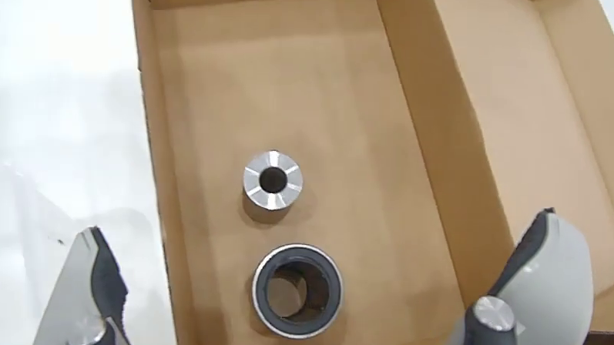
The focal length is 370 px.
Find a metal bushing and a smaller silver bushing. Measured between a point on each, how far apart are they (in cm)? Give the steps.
Metal bushing: at (296, 286), depth ≈ 26.2 cm
Smaller silver bushing: at (273, 178), depth ≈ 23.8 cm
Gap in the image plane ≈ 7.6 cm
Depth gap = 26.2 - 23.8 = 2.4 cm
Distance = √(gap in the image plane² + depth gap²) = √(7.6² + 2.4²) = 8.0 cm
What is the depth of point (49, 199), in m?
0.26
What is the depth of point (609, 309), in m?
0.24
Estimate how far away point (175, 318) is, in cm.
19.6
